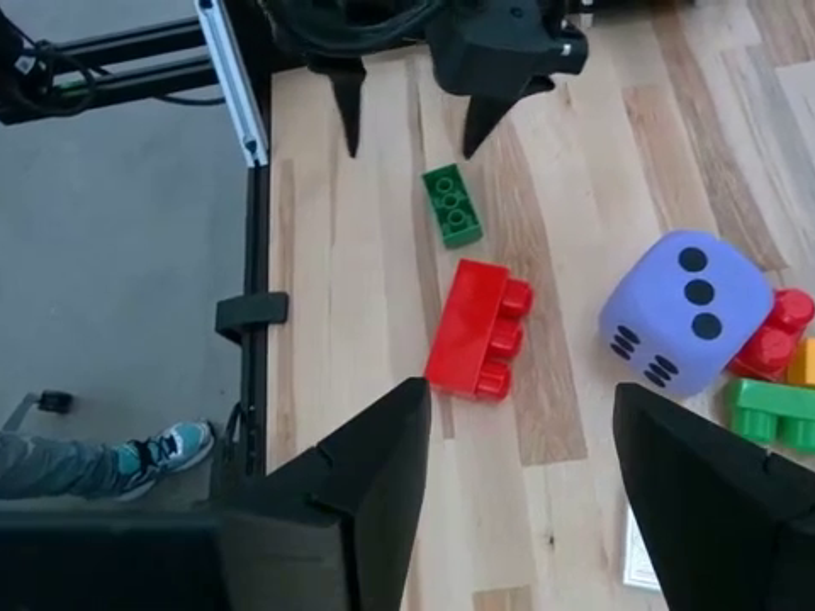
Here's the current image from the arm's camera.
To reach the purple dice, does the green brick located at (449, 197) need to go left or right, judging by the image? right
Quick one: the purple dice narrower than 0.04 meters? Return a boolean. false
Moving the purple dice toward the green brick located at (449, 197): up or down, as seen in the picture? up
